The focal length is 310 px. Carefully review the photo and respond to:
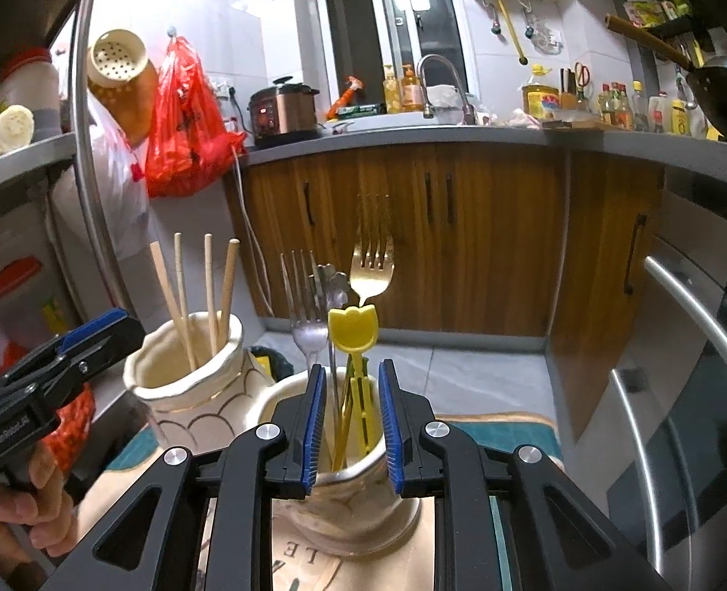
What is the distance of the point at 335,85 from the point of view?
4.553ft

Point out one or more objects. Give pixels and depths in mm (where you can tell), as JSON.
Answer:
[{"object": "gold fork", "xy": [372, 266], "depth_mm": 190}, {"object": "yellow tulip-handled utensil", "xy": [352, 334], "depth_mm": 154}, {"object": "silver fork", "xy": [303, 311]}]

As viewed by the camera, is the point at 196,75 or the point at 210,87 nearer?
the point at 196,75

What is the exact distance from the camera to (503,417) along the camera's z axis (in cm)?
27.4

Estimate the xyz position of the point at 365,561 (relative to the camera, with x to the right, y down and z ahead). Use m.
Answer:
(0.003, 0.191, 0.159)

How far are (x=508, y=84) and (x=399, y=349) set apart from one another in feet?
4.205

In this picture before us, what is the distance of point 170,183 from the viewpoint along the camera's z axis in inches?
29.80

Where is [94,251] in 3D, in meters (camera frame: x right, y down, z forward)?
(-0.432, -0.072, 0.351)

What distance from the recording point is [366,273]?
7.24 inches

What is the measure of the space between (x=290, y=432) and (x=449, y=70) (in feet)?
5.397

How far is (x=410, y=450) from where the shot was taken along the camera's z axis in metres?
0.074

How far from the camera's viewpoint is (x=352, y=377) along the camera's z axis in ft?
0.535

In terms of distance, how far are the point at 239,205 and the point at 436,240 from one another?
0.754 metres

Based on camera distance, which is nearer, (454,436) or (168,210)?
(454,436)

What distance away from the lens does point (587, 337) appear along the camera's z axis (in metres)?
0.618

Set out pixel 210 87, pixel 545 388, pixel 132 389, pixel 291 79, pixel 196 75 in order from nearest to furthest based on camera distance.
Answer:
pixel 132 389, pixel 196 75, pixel 210 87, pixel 545 388, pixel 291 79

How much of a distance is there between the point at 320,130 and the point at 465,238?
2.582 ft

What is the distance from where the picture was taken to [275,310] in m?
1.307
